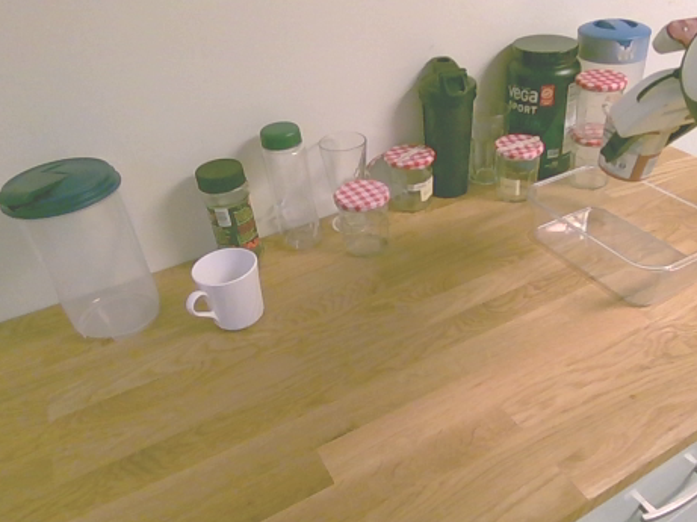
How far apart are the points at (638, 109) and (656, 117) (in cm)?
2.6
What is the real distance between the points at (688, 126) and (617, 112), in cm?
13.9
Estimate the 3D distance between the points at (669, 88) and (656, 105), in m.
0.019
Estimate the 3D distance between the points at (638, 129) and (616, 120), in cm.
2.6
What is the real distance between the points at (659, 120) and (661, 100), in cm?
4.7
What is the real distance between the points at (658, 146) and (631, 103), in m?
0.175
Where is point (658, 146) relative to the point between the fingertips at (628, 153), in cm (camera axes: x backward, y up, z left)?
0.9, 0.8, -3.6
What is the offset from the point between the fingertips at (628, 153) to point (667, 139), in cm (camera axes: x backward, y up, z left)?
2.5, 1.2, -4.0
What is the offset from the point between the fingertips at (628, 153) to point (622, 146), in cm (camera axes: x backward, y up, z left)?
5.8, -0.3, 2.8
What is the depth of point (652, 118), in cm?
61.6
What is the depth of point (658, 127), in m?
0.650
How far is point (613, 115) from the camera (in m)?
0.636
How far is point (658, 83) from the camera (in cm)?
57.3
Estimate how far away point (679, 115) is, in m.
0.636
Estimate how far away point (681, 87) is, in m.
0.486
